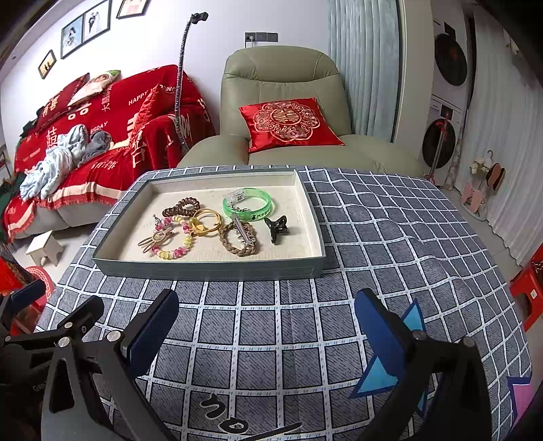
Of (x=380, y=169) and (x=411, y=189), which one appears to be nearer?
(x=411, y=189)

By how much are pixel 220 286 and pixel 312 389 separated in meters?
0.142

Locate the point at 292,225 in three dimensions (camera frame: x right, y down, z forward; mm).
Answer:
(38, -9, 291)

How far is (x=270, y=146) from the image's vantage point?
806 millimetres

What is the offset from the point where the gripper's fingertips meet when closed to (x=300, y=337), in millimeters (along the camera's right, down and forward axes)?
(31, 61, 44)

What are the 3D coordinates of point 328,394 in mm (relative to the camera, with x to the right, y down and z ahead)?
(53, 136, 130)

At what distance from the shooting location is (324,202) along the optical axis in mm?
337

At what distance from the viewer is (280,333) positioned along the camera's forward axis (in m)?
0.177

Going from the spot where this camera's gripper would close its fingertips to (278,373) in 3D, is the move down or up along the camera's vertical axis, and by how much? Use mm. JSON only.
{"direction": "down", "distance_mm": 84}

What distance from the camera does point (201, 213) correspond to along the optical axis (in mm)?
312

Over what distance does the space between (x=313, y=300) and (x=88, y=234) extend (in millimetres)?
1573

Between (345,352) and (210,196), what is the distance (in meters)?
0.311

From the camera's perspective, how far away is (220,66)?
1.198 m

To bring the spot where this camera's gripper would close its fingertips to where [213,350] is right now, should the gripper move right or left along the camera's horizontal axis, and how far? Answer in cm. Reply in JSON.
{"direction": "left", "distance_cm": 4.9}

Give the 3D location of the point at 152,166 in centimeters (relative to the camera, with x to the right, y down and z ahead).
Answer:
(-50.0, -28.7, 79.1)

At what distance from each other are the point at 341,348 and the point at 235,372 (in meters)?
0.098

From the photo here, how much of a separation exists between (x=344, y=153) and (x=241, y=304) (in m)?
0.736

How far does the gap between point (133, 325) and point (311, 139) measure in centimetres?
89.6

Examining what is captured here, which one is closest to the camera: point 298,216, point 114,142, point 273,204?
point 298,216

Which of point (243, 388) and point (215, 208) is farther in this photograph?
point (215, 208)

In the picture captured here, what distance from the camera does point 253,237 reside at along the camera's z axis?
0.265 metres

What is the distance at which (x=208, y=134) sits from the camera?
1.349 metres

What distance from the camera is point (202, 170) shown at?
0.446 metres

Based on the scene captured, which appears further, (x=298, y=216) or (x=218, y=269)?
(x=298, y=216)

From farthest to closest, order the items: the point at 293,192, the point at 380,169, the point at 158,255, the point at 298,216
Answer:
the point at 380,169
the point at 293,192
the point at 298,216
the point at 158,255

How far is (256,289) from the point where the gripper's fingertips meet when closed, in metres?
0.091

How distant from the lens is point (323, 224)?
0.966ft
